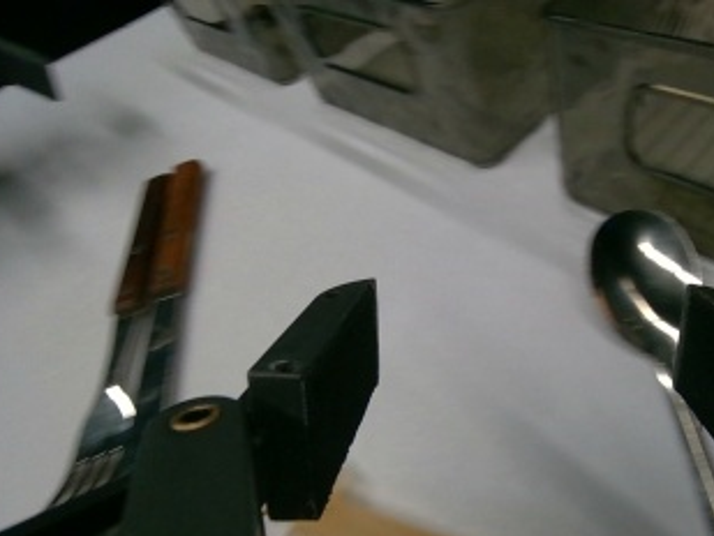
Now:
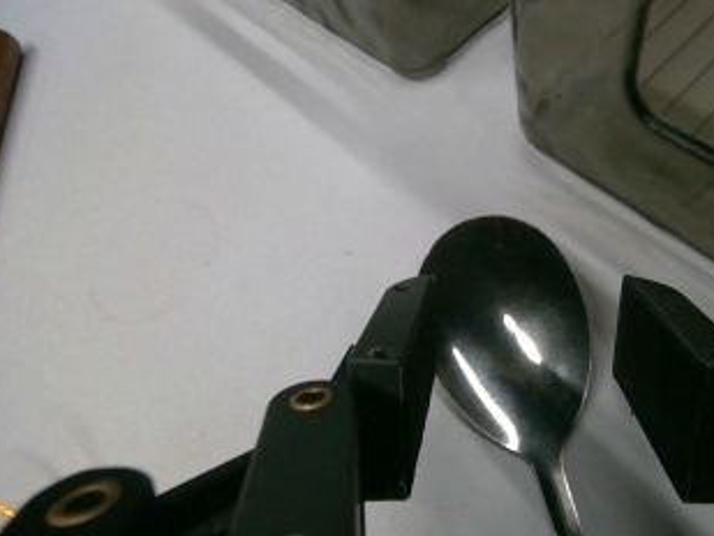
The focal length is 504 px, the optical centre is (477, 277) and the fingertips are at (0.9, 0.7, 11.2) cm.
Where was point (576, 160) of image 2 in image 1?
[602, 204]
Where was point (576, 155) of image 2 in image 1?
[602, 200]
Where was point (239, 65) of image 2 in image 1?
[361, 169]
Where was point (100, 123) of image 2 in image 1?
[268, 211]
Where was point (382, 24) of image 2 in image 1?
[465, 133]
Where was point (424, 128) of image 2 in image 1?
[494, 196]
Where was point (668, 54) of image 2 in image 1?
[653, 137]
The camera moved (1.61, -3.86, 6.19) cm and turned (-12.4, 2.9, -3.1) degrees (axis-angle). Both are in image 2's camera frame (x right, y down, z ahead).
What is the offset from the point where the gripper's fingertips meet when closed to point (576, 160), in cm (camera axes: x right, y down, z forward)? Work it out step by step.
In image 1: (602, 204)
Lens distortion: small
With the camera's turn undone = (602, 204) rotated by (12.4, -2.9, 3.1) degrees = (588, 95)
Parallax in y = 95 - 160 = -65 px
Pixels from centre = 95 - 277 = -182 px
Depth = (focal length * move down - pixels from centre * move ahead) / parallax = (504 * (-3.86) - (-182) * 6.19) / (-65) = (-1945.44 - (-1126.58)) / (-65) = -818.86 / (-65) = 12.6 cm
Right of the camera = (x - centre x) * depth / focal length = (576 - 477) * 12.6 / 504 = 2.5 cm
Down from the camera = (y - centre y) * depth / focal length = (160 - 277) * 12.6 / 504 = -2.9 cm
From the fingertips = (right, down, depth) - fingertips = (2.5, -2.9, 12.6) - (0.9, 0.7, 11.2) = (1.6, -3.6, 1.4) cm
If I closed now, would that point be between the fingertips? no
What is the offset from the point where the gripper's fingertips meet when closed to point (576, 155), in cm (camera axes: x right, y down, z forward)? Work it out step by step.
In image 1: (602, 200)
Lens distortion: small
With the camera's turn undone = (602, 200) rotated by (12.4, -2.9, 3.1) degrees = (589, 91)
Parallax in y = 91 - 155 = -64 px
Pixels from centre = 91 - 277 = -186 px
Depth = (focal length * move down - pixels from centre * move ahead) / parallax = (504 * (-3.86) - (-186) * 6.19) / (-64) = (-1945.44 - (-1151.34)) / (-64) = -794.1 / (-64) = 12.4 cm
Right of the camera = (x - centre x) * depth / focal length = (576 - 477) * 12.4 / 504 = 2.4 cm
Down from the camera = (y - centre y) * depth / focal length = (155 - 277) * 12.4 / 504 = -3.0 cm
From the fingertips = (right, down, depth) - fingertips = (2.4, -3.0, 12.4) - (0.9, 0.7, 11.2) = (1.5, -3.7, 1.2) cm
If I closed now, would that point be between the fingertips? no
